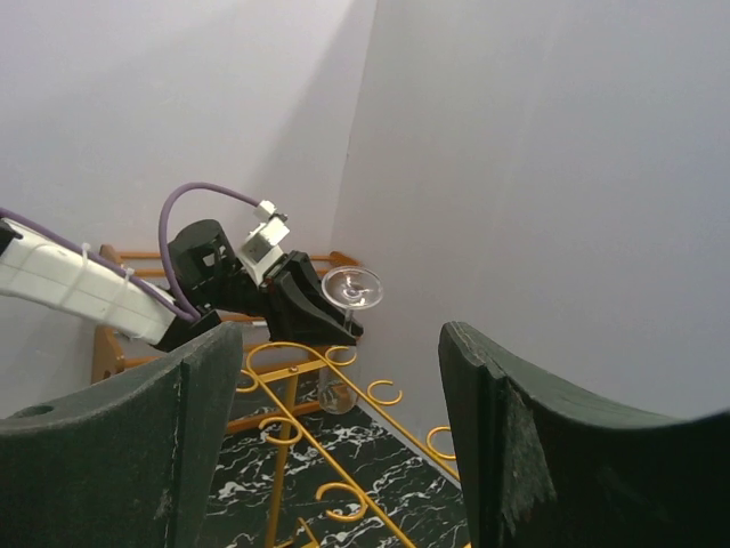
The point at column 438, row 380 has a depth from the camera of 87 cm.
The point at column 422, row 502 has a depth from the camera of 76 cm.
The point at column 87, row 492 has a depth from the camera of 6 cm.
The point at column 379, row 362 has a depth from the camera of 97 cm.
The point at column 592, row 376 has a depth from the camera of 68 cm.
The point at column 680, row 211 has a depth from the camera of 59 cm.
